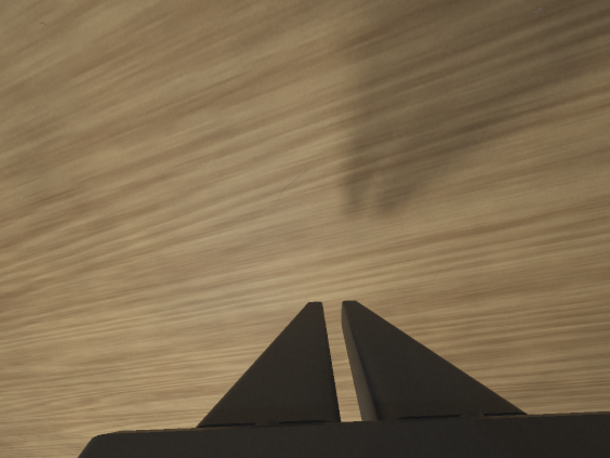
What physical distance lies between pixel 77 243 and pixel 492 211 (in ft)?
0.658

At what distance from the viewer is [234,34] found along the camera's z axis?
3.58 inches

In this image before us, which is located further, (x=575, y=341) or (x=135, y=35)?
(x=575, y=341)

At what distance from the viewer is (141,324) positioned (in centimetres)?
18.6

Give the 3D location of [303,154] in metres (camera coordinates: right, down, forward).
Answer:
(-0.001, -0.029, 0.112)

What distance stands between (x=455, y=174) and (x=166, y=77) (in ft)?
0.370

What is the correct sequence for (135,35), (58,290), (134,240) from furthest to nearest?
1. (58,290)
2. (134,240)
3. (135,35)

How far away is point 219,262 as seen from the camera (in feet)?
0.488

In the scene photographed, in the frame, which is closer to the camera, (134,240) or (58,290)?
(134,240)

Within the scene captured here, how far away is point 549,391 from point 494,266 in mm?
136

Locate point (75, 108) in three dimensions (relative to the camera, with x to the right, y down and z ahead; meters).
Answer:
(-0.087, -0.045, 0.109)

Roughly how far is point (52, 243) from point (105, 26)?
0.378 feet

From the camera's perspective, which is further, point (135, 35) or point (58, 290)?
point (58, 290)

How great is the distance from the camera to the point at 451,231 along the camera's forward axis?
4.98 inches

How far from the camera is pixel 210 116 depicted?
106mm

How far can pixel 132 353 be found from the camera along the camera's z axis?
0.685 feet

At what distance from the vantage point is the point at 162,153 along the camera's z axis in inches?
4.57

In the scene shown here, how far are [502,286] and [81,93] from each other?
202mm

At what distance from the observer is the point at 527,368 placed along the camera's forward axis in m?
0.182

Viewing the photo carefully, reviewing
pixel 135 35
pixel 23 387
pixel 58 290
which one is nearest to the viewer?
pixel 135 35

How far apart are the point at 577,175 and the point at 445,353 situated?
12.3 cm

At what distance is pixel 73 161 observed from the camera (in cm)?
12.2

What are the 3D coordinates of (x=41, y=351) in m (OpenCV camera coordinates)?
(-0.202, 0.094, 0.217)
